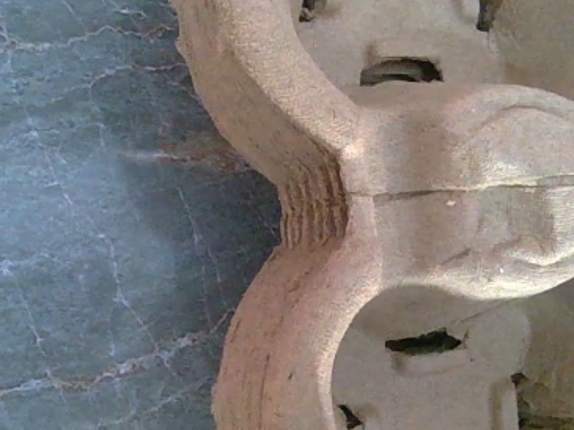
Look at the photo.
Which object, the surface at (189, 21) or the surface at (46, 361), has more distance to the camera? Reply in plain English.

I think the surface at (46, 361).

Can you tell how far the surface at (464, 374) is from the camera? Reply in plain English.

Roughly 14.3 cm from the viewpoint.

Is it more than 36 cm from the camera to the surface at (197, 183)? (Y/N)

N

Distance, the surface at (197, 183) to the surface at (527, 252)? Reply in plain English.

It's about 8.9 cm.

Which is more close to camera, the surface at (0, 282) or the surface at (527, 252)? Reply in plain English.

The surface at (527, 252), it seems.

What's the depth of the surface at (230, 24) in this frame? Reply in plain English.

9.1 cm from the camera.

